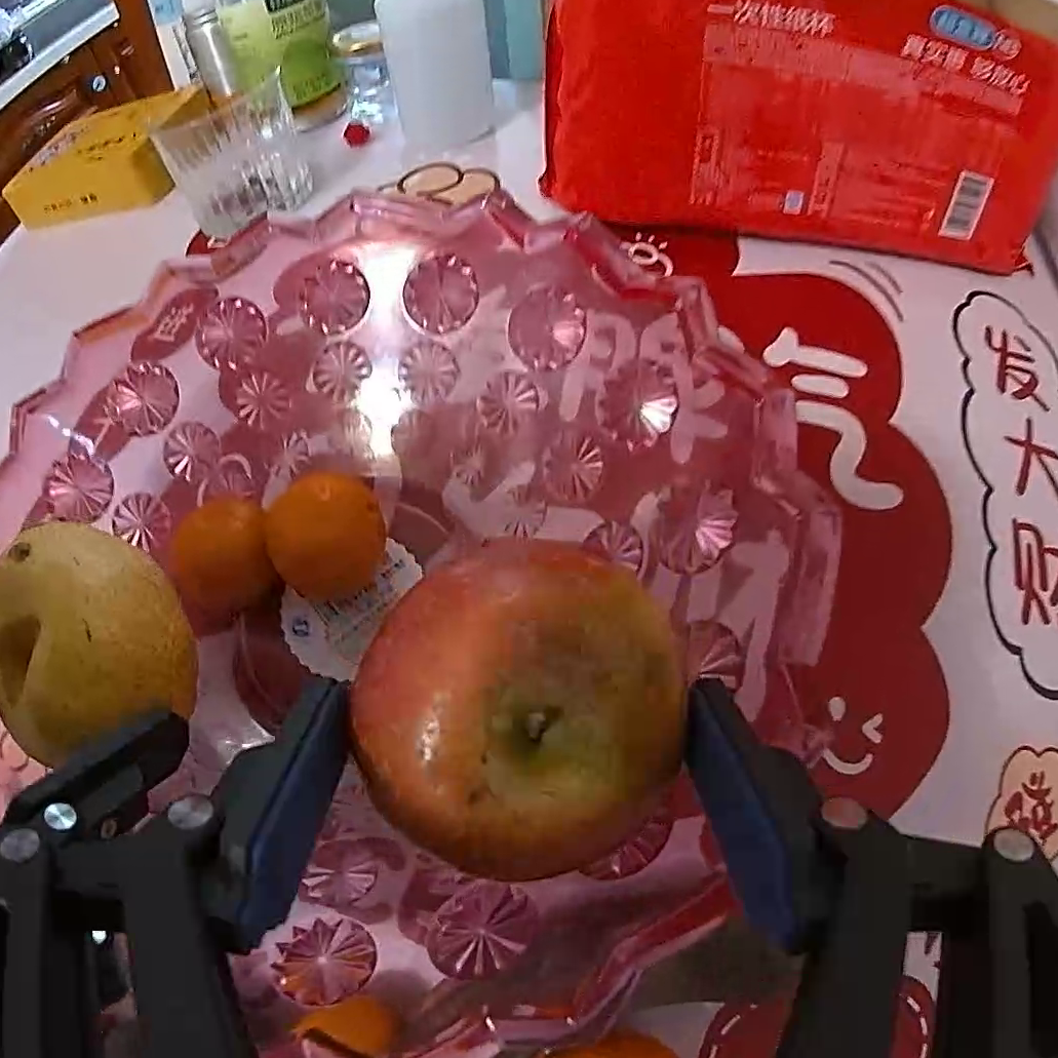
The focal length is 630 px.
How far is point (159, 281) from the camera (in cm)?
20.1
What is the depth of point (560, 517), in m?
0.212
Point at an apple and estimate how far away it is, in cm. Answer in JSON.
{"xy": [519, 704], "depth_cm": 9.6}
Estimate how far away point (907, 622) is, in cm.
19.4
